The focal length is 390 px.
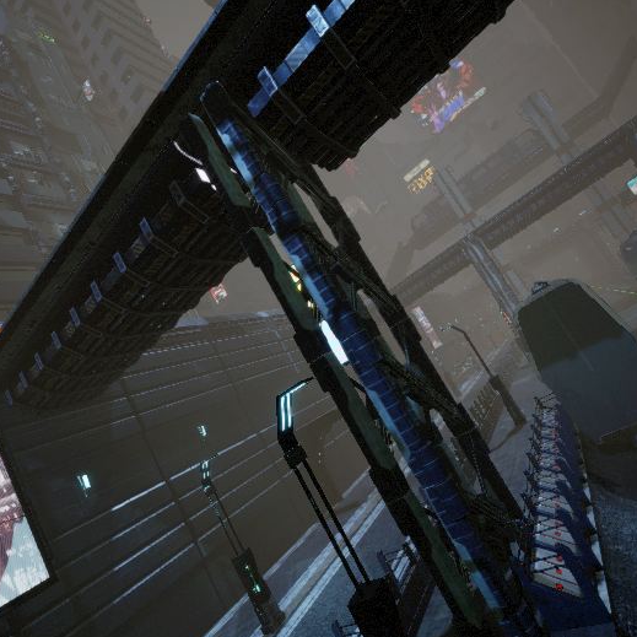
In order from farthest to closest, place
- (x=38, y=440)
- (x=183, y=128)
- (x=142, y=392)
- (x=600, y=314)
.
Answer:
(x=142, y=392) > (x=38, y=440) > (x=600, y=314) > (x=183, y=128)

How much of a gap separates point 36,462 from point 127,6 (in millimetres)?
68811

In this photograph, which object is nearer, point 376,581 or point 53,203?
point 376,581

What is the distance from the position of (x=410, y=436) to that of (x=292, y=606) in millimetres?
10046

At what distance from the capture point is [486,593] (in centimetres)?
630

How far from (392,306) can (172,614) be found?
574 inches

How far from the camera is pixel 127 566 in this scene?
14501 millimetres

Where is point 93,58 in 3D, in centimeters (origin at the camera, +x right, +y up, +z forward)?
(-2876, 3356, 5423)

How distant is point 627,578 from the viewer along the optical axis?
682 centimetres

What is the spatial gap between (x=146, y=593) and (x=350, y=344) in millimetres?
13739

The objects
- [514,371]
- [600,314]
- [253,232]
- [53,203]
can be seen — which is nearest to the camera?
[253,232]

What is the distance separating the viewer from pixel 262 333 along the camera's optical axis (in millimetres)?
27459

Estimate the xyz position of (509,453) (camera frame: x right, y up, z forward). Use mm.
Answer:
(7663, -5386, 14969)

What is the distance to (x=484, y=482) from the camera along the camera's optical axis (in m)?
7.90

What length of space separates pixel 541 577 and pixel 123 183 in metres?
12.0

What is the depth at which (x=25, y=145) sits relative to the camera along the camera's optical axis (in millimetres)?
38584

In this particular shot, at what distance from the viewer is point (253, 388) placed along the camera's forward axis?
24.0 metres

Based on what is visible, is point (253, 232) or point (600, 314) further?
point (600, 314)

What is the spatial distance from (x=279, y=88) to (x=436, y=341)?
50.1 m

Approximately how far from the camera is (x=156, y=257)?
10.3m

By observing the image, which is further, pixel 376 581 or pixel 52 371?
pixel 52 371

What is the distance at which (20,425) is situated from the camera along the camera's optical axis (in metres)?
14.9

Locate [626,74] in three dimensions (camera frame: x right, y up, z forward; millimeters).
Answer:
(38758, 30634, 47616)
